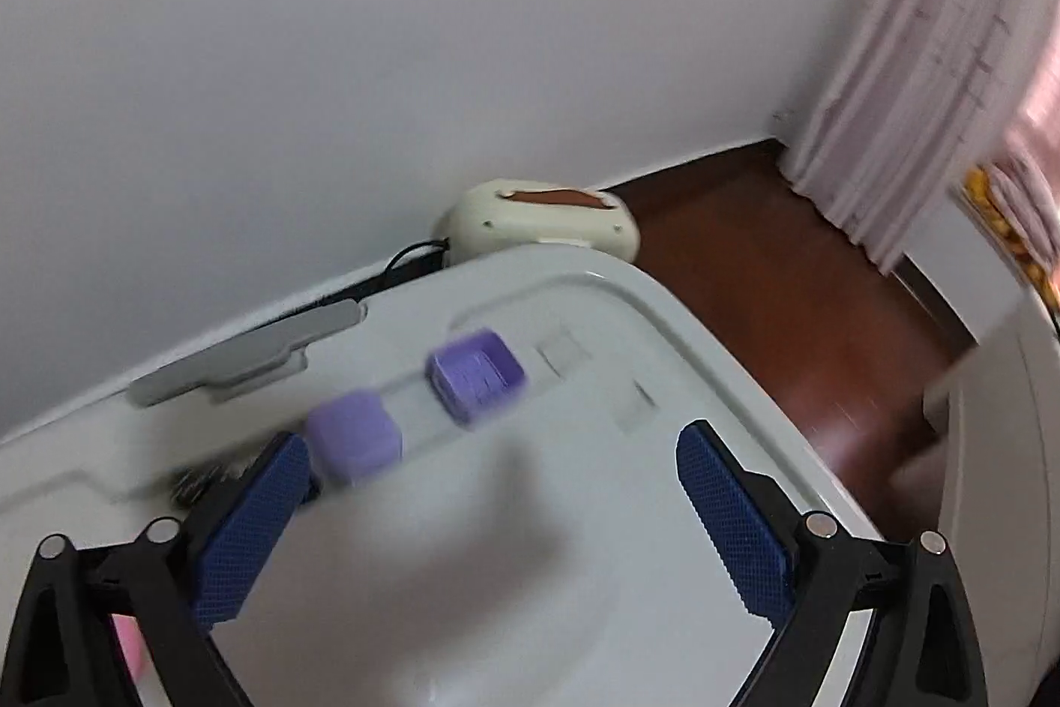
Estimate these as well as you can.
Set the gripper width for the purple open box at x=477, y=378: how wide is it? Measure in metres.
0.036
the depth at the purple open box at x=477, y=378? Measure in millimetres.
184
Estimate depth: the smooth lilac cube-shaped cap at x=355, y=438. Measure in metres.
0.159
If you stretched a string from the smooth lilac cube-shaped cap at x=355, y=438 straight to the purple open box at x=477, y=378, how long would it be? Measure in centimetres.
5.4
